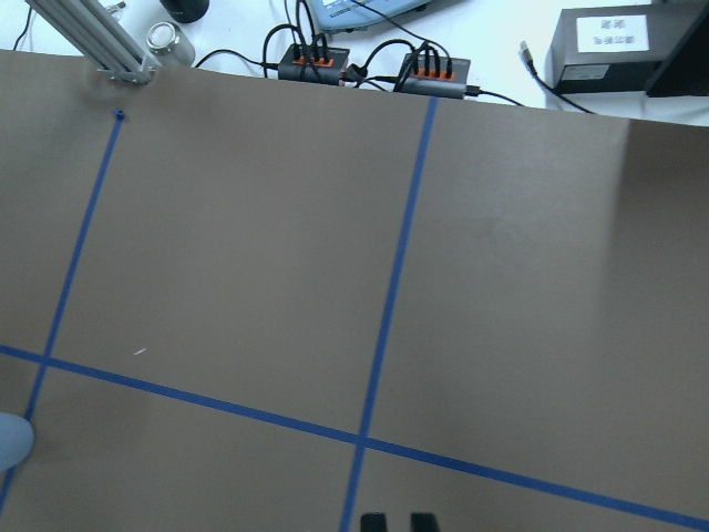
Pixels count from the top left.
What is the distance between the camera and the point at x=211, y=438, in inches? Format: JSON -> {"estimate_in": 22.1}
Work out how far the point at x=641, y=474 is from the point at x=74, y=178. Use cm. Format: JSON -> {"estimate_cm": 73.2}
